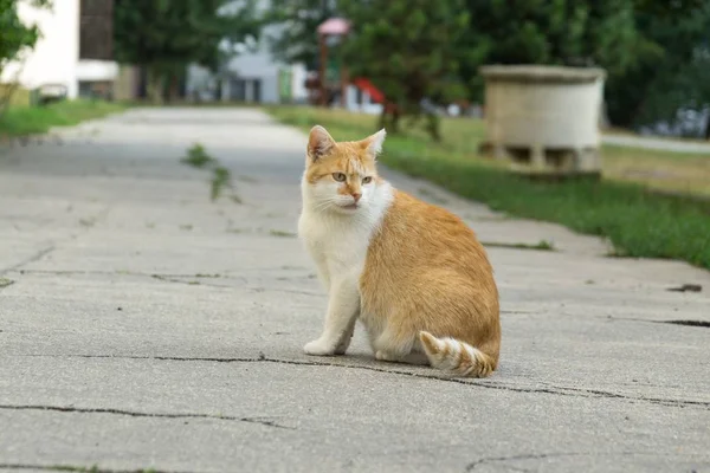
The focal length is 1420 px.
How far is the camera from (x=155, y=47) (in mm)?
54594

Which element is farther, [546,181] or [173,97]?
[173,97]

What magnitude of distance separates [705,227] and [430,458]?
7.70 metres

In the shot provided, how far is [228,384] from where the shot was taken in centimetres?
494

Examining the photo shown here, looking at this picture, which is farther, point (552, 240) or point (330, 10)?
point (330, 10)

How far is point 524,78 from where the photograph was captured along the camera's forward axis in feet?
75.7

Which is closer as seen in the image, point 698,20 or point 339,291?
point 339,291

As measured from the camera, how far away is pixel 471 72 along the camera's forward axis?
98.3 feet

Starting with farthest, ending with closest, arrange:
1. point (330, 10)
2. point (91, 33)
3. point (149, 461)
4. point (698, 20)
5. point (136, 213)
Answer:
point (330, 10) > point (698, 20) > point (91, 33) > point (136, 213) > point (149, 461)

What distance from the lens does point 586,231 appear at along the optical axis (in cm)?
1185

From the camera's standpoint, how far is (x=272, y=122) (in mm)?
35375

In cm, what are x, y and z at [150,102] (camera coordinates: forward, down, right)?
(5541, -526, -799)

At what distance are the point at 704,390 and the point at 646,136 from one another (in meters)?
34.4

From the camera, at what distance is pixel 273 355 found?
5.65m

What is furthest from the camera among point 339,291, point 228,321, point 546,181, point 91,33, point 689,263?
point 91,33

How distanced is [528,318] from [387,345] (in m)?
1.95

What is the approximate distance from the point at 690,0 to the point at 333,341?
12234 mm

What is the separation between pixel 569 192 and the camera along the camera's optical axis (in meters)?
15.9

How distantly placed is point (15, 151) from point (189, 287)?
1190cm

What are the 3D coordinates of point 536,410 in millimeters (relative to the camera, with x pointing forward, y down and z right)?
(4840, 597, 621)

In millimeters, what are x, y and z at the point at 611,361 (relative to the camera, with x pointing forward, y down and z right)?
(6051, 534, 1095)

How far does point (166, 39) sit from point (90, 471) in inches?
2028

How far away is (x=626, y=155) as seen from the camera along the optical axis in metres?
27.4
